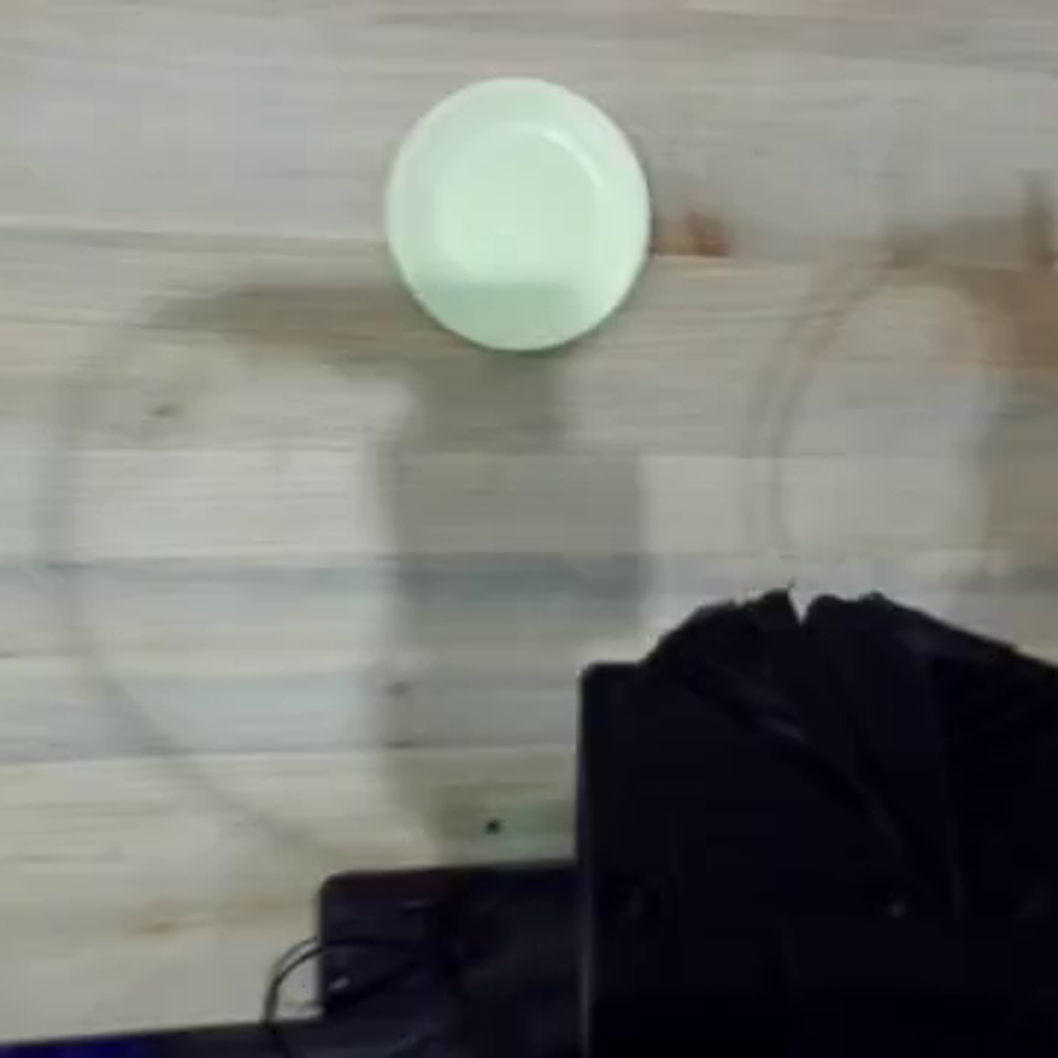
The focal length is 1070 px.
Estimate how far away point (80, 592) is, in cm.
46.7
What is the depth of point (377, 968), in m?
0.498
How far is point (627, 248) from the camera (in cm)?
47.8
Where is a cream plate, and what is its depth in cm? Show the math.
Location: (515, 180)
Edges: (517, 80), (517, 348)
Apparent size = 348 - 80 = 268 px
True size ≈ 11.5 cm
Distance from the camera = focal length * true size / apparent size = 1070 * 11.5 / 268 = 45.9 cm
